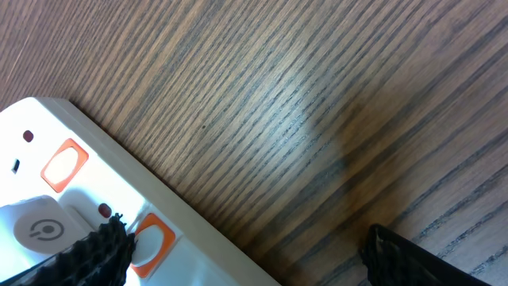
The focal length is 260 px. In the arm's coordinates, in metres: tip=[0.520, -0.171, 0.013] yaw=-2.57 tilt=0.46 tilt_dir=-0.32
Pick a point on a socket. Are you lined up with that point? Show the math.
Socket: at (190, 266)
Spot straight below the gripper: (263, 219)
Error right in the image: about -0.024 m
Error up in the image: about -0.015 m
Image right, in the arm's axes = (cos(yaw), sin(yaw)) = (cos(-2.57), sin(-2.57)) = (-0.841, -0.541)
Image up, in the arm's axes = (-sin(yaw), cos(yaw)) = (0.541, -0.841)
Move = error right * image right + error up * image up = -0.024 * (-0.841, -0.541) + (-0.015) * (0.541, -0.841) = (0.012, 0.026) m
New position = tip + move = (0.520, -0.171) + (0.012, 0.026) = (0.532, -0.145) m
Distance to move = sqrt(0.012^2 + 0.026^2) = 0.029 m
Lined up (within 0.02 m)? 0.029 >= 0.02, so no
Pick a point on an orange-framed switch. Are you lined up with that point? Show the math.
Orange-framed switch: at (152, 240)
Spot straight below the gripper: (263, 219)
Error right in the image: about -0.041 m
Error up in the image: about -0.006 m
Image right, in the arm's axes = (cos(yaw), sin(yaw)) = (cos(-2.57), sin(-2.57)) = (-0.841, -0.541)
Image up, in the arm's axes = (-sin(yaw), cos(yaw)) = (0.541, -0.841)
Move = error right * image right + error up * image up = -0.041 * (-0.841, -0.541) + (-0.006) * (0.541, -0.841) = (0.031, 0.027) m
New position = tip + move = (0.520, -0.171) + (0.031, 0.027) = (0.551, -0.144) m
Distance to move = sqrt(0.031^2 + 0.027^2) = 0.041 m
Lined up (within 0.02 m)? 0.041 >= 0.02, so no
